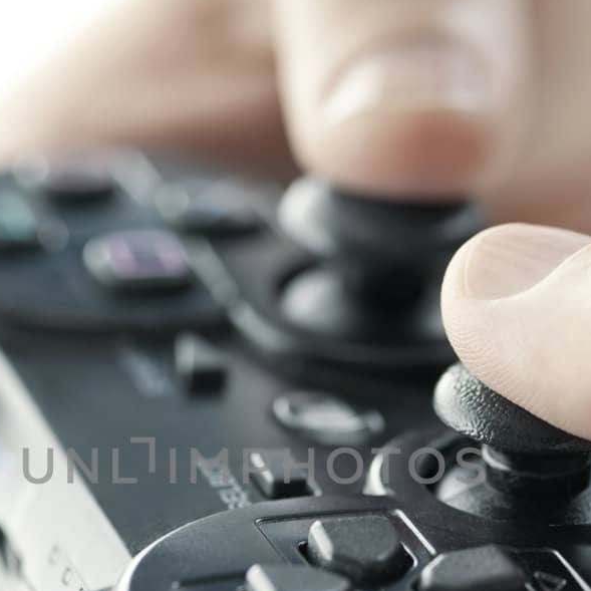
the right analog stick near x=371, y=260 depth ... 39cm
the black video game controller near x=225, y=559 distance to camera ... 31cm
depth to the spot at pixel x=195, y=139 ... 54cm
the spot at pixel x=576, y=497 depth ... 33cm
the spot at pixel x=65, y=345 depth value ... 39cm
sensor-to-spot at pixel x=558, y=507 distance ... 32cm
